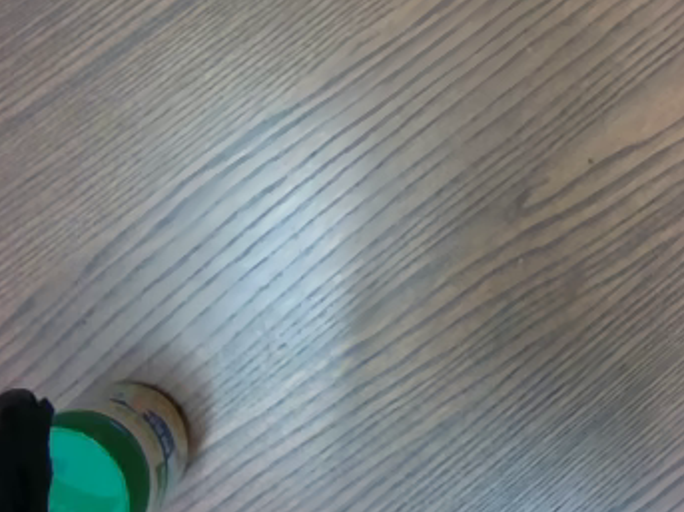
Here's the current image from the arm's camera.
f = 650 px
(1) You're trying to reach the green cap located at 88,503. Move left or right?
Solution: The green cap located at 88,503? left.
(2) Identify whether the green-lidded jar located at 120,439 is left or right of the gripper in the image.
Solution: For the green-lidded jar located at 120,439, it's left.
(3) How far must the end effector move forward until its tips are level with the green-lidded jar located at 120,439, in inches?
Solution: It's 5.3 in.
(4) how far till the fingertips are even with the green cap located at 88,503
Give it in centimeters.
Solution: Around 11.3 cm forward.
